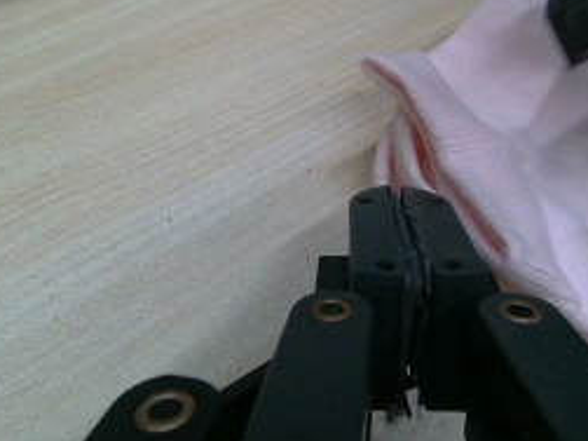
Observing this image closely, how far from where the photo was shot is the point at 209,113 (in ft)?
0.421

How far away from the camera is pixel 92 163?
0.386 feet

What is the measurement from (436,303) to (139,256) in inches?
2.64

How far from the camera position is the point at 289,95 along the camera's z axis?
0.135m

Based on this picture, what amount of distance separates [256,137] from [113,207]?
0.037 metres

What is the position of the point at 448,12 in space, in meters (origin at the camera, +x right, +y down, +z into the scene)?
(0.051, -0.068, 0.161)

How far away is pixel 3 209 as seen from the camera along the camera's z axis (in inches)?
4.33

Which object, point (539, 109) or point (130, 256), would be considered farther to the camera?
point (539, 109)

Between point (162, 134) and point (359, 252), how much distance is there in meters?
0.072

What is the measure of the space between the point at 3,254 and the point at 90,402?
0.035 meters

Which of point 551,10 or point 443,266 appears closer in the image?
point 443,266

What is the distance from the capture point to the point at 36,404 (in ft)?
0.306

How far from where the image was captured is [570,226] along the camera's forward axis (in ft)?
0.344

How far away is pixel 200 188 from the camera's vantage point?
0.118m

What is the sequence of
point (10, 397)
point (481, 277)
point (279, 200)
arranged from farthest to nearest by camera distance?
point (279, 200) → point (10, 397) → point (481, 277)

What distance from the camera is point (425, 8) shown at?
16.1 centimetres

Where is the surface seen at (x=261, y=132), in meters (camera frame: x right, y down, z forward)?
(-0.008, -0.022, 0.127)

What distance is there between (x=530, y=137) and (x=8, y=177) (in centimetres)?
12.3

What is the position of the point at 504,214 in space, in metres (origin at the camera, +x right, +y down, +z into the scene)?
(0.043, -0.001, 0.099)

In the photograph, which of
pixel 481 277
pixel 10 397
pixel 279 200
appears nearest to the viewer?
pixel 481 277

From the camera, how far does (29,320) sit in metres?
0.100

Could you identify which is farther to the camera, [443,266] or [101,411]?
[101,411]

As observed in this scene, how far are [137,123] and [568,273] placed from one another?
0.102m
